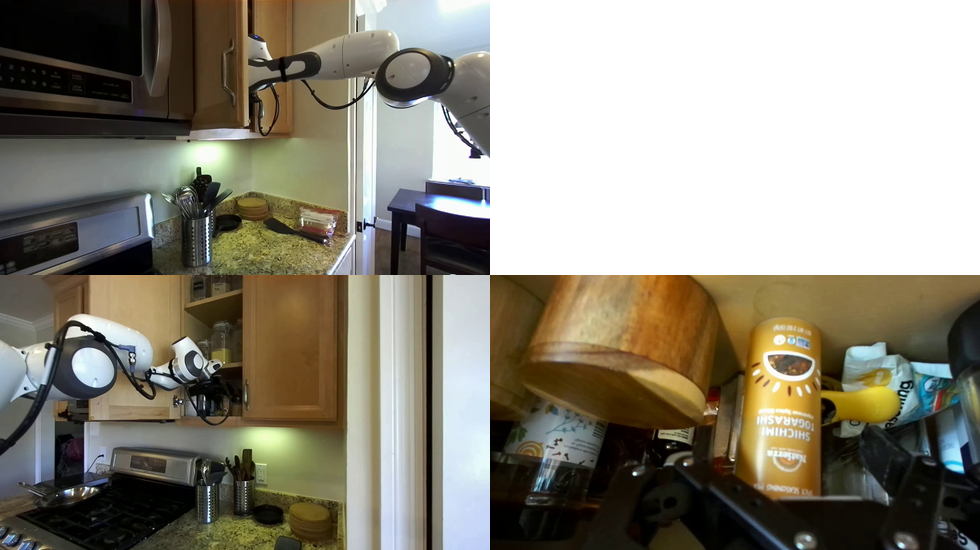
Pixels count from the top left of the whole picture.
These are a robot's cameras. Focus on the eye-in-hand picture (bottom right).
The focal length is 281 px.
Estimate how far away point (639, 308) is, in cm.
12.6
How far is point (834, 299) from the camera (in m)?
0.151
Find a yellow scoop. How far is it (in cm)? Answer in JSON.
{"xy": [861, 404], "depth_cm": 21.0}
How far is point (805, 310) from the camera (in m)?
0.162
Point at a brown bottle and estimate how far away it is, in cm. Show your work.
Pixel: (781, 408)
Opposite edges: (743, 408), (820, 408)
Size in pixels = 820 - 743 = 77 px
Actual size ≈ 4.5 cm
Distance from the camera = focal length × actual size / size in pixels = 281 × 4.5 / 77 = 16.4 cm
